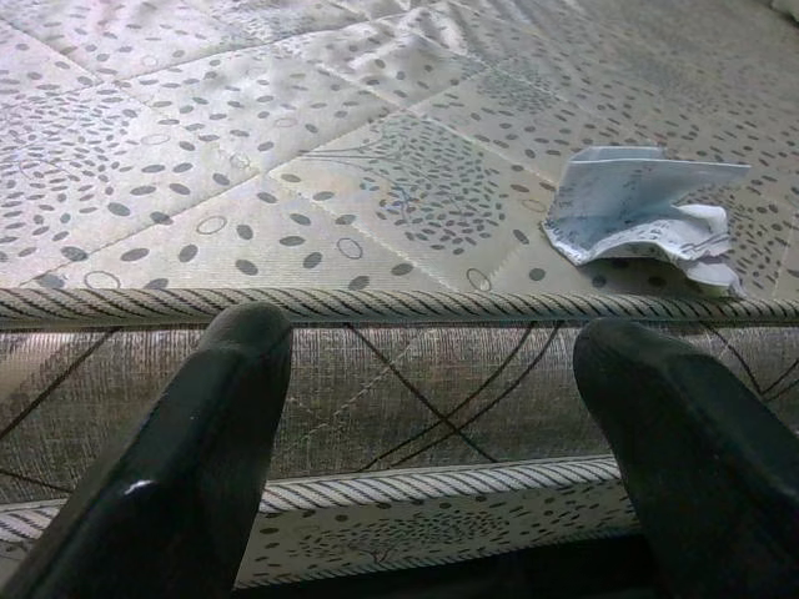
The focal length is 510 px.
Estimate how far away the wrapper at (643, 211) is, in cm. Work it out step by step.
True size ≈ 7.5 cm
Edges: (556, 195), (728, 228)
Size in pixels = √((728 - 556)² + (228 - 195)²) = 175 px
Depth = focal length × true size / size in pixels = 510 × 7.5 / 175 = 21.9 cm
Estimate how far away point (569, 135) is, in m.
0.29
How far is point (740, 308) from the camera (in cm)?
21.2
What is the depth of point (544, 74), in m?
0.35
